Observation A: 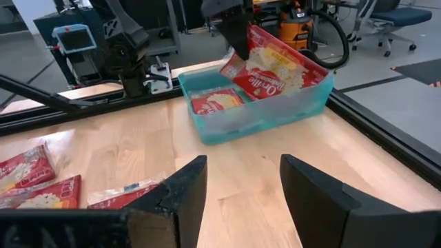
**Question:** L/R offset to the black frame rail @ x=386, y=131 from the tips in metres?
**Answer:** 0.233 to the right

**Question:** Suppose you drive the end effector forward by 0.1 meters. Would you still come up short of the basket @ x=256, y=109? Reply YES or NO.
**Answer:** YES

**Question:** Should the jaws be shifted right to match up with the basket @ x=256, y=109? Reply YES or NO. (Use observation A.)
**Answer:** YES

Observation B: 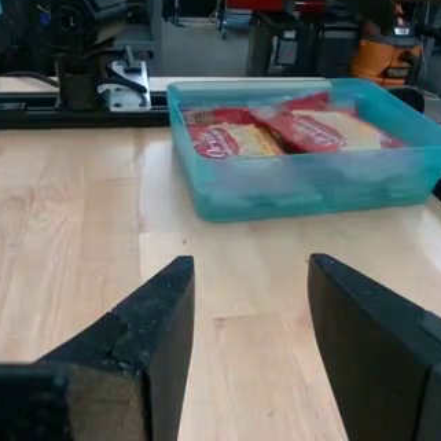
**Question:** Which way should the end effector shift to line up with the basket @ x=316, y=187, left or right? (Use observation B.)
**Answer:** right

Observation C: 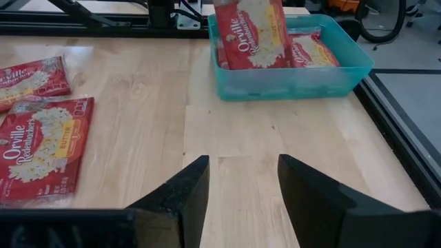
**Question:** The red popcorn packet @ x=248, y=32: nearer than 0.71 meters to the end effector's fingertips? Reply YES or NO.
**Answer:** YES

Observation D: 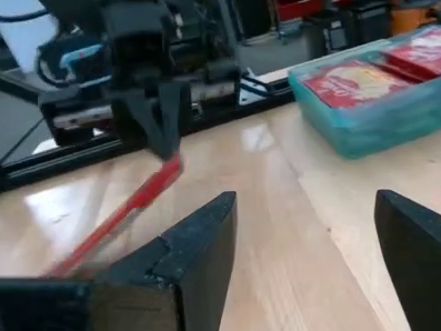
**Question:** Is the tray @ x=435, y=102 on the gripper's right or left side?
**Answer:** right

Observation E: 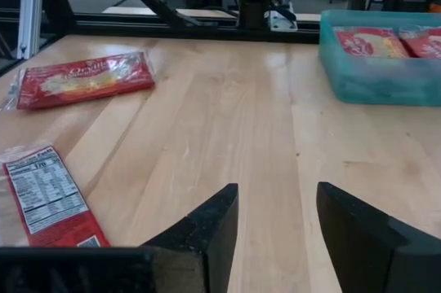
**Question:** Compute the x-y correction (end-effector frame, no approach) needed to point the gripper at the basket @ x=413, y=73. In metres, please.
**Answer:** 0.174 to the right; 0.031 up

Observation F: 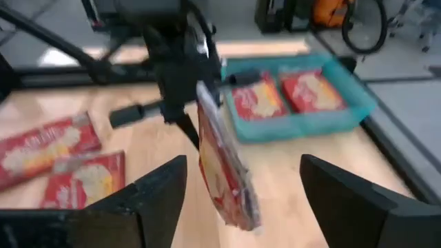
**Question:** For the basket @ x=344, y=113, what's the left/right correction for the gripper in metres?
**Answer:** 0.201 to the right

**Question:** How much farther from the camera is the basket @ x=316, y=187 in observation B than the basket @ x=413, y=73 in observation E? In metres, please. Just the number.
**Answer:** 0.091

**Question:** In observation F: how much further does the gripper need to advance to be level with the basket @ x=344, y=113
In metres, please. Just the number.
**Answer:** 0.268

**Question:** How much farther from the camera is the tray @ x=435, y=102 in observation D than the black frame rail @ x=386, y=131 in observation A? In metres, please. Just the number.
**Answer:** 0.067

